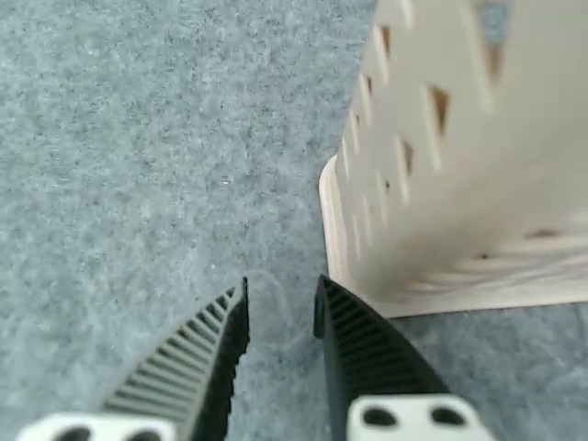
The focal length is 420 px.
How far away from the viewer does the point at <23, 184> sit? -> I'd say 167 millimetres.
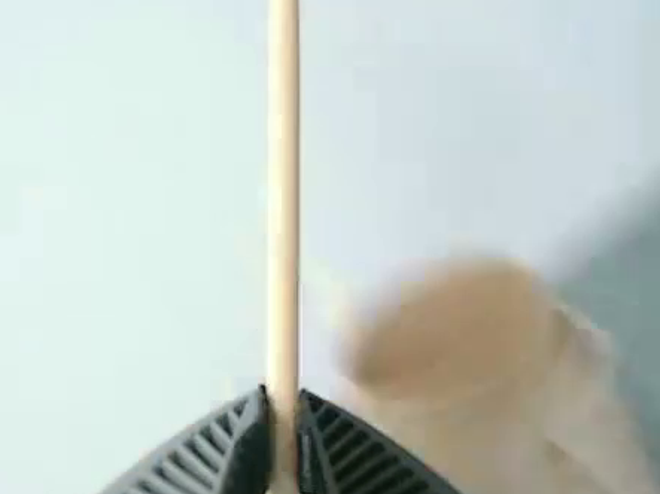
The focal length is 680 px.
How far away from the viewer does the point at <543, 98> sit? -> I'd say 537 millimetres.
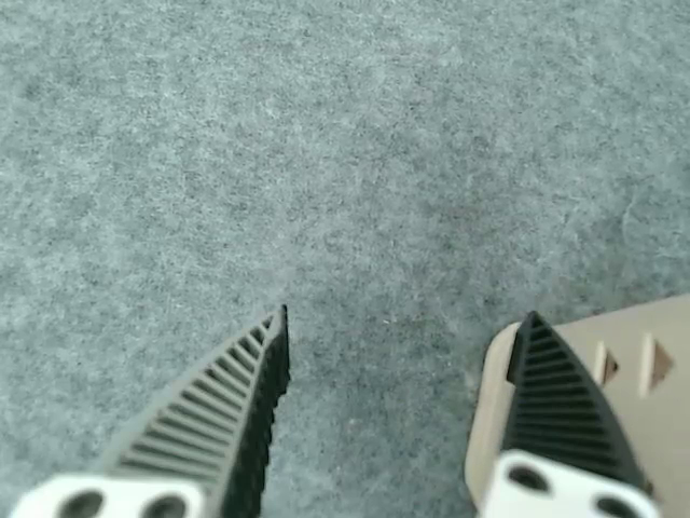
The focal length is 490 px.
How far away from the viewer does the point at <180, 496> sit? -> I'd say 71 millimetres.
